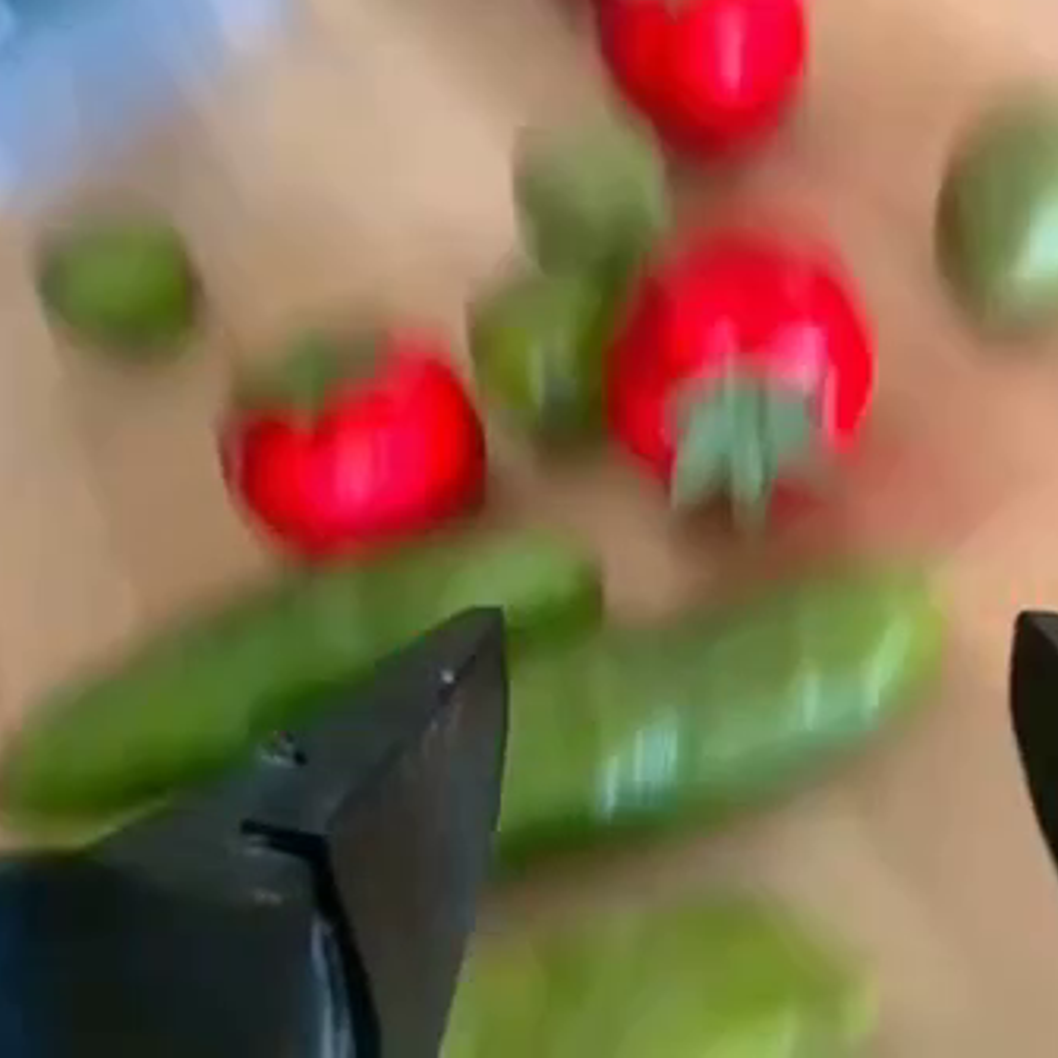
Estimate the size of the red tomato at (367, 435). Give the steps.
True span ~ 6.4 cm
Opposite edges: (226, 471), (474, 409)
Span in pixels = sqrt((474 - 226)**2 + (471 - 409)**2) = 256 px
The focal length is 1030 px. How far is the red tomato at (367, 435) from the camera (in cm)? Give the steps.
Distance from the camera = focal length * true span / span in pixels = 1030 * 6.4 / 256 = 25.8 cm
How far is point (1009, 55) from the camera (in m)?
0.333
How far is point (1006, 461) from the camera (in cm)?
26.2
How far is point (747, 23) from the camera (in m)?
0.306
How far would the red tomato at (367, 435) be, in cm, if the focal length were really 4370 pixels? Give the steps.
Distance from the camera = focal length * true span / span in pixels = 4370 * 6.4 / 256 = 109.2 cm
